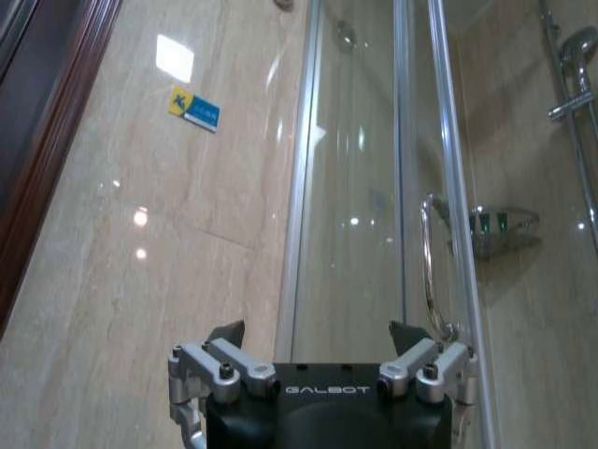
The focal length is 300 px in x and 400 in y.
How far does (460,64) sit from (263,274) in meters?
1.344

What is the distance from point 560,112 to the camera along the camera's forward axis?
1024 millimetres

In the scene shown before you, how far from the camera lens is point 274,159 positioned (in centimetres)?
84.8

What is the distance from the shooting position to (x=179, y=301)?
0.644m

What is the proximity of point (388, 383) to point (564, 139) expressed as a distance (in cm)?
124.7

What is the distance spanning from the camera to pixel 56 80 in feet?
2.059

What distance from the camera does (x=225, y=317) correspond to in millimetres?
684

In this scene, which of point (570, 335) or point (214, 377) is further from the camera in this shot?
point (570, 335)

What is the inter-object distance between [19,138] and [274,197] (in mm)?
567

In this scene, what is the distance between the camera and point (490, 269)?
3.818ft

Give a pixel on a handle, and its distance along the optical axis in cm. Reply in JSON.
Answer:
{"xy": [427, 263], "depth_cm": 41.9}

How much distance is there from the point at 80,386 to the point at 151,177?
0.336m

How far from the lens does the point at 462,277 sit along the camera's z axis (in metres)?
0.400

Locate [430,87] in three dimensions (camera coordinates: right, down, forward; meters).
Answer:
(0.217, -0.180, 0.517)

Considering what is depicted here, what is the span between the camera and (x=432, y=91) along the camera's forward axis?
1.685 ft

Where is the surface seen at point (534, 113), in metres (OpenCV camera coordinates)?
(0.851, -0.317, 1.110)

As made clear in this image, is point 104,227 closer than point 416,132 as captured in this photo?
No

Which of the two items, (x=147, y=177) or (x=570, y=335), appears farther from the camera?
(x=570, y=335)
